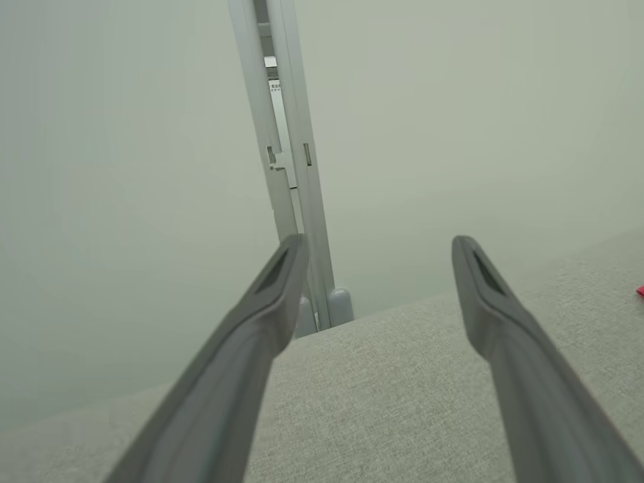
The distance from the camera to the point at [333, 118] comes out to 22 inches.
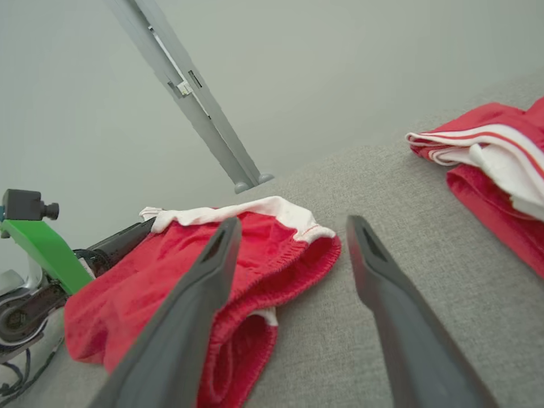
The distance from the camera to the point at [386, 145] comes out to 11 inches.
